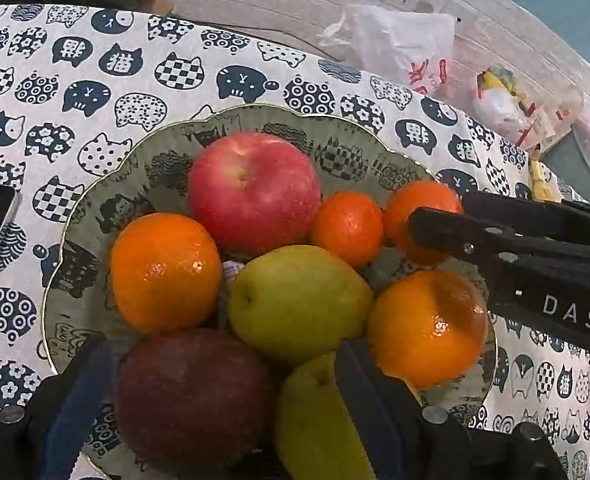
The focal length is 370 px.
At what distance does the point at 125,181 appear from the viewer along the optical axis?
19.1cm

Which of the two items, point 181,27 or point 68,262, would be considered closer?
point 68,262

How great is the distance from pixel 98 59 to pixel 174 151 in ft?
0.458

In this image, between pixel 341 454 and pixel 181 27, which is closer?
pixel 341 454

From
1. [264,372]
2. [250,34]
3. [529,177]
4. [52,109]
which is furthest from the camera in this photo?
[250,34]

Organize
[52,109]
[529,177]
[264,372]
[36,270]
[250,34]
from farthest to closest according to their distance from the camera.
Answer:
[250,34]
[529,177]
[52,109]
[36,270]
[264,372]

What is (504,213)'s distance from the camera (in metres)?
0.177

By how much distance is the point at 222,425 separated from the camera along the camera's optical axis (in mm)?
125

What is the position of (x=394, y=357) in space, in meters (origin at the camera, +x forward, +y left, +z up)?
(0.161, -0.048, -0.054)

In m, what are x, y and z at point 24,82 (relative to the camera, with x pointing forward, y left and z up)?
(0.226, 0.220, 0.138)

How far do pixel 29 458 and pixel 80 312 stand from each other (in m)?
0.140

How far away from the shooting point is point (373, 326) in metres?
0.172

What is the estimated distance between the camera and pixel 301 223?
193mm

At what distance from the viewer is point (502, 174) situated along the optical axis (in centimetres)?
32.1

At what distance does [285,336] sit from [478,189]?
0.218 metres

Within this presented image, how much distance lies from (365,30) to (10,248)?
2.193 feet

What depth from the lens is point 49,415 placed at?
6.2 centimetres

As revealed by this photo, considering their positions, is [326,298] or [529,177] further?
[529,177]

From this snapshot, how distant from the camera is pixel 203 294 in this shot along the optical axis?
0.539 ft

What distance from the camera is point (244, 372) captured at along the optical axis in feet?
0.467

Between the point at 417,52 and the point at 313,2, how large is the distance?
0.869ft

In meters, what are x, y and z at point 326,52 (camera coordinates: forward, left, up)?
(0.812, -0.093, 0.451)

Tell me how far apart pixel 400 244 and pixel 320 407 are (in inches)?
3.85
